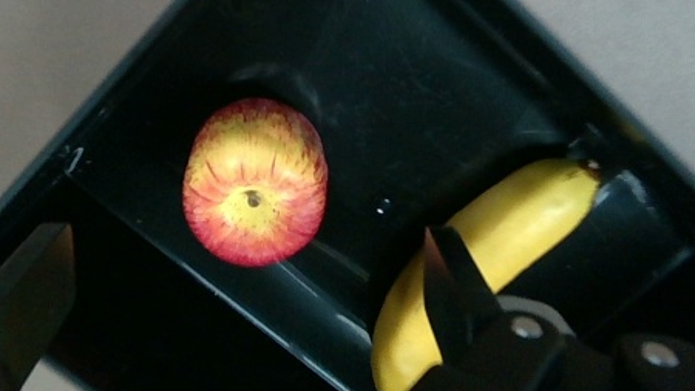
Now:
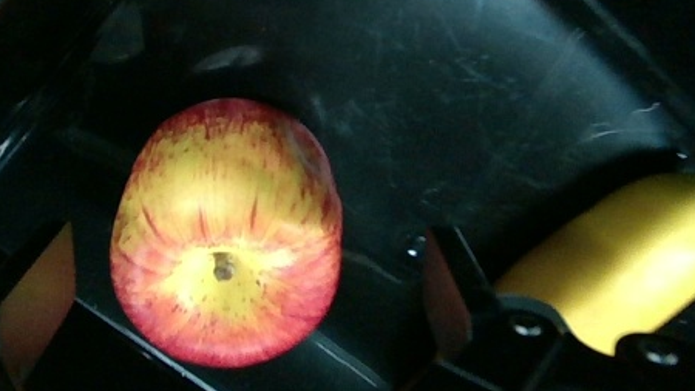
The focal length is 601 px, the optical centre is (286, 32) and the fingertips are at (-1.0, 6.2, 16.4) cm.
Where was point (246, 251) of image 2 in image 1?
[268, 189]
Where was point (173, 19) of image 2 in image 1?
[221, 45]
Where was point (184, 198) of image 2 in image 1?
[231, 155]
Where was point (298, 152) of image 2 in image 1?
[301, 132]
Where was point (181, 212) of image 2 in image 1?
[229, 164]
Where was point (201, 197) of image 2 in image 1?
[242, 155]
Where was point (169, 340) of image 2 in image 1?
[217, 245]
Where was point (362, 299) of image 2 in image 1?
[343, 241]
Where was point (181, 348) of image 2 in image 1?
[225, 250]
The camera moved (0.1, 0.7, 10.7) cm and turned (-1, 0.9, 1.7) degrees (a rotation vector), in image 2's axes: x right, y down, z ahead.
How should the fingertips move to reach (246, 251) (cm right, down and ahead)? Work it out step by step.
In image 1: (268, 189)
Lens distortion: small
Without the rotation = (268, 189) rotated by (1, -0.9, -1.7) degrees = (263, 179)
Shift in y = 179 - 251 = -72 px
Pixels from centre = 179 - 32 = 147 px
Depth = (focal length * move down - pixels from centre * move ahead) / shift = (601 * 0.7 - 147 * 10.7) / (-72) = (420.7 - 1572.9) / (-72) = -1152.2 / (-72) = 16.0 cm
Right of the camera = (x - centre x) * depth / focal length = (246 - 286) * 16.0 / 601 = -1.1 cm
Down from the camera = (y - centre y) * depth / focal length = (251 - 32) * 16.0 / 601 = 5.8 cm
From the fingertips = (right, down, depth) - fingertips = (-1.1, 5.8, 16.0) - (-1.0, 6.2, 16.4) = (-0.1, -0.4, -0.4) cm
If I closed now, would that point be between the fingertips? yes
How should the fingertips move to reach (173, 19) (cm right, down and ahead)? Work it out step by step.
In image 1: (221, 45)
Lens distortion: small
Without the rotation = (221, 45) rotated by (1, -0.9, -1.7) degrees = (212, 37)
Shift in x = 212 - 173 = 39 px
Pixels from centre = 212 - 286 = -74 px
Depth = (focal length * move right - pixels from centre * move ahead) / shift = (601 * 0.1 - (-74) * 10.7) / 39 = (60.1 - (-791.8)) / 39 = 851.9 / 39 = 21.8 cm
Right of the camera = (x - centre x) * depth / focal length = (173 - 286) * 21.8 / 601 = -4.1 cm
Down from the camera = (y - centre y) * depth / focal length = (19 - 32) * 21.8 / 601 = -0.5 cm
From the fingertips = (right, down, depth) - fingertips = (-4.1, -0.5, 21.8) - (-1.0, 6.2, 16.4) = (-3.1, -6.7, 5.4) cm
If I closed now, would that point be between the fingertips? no
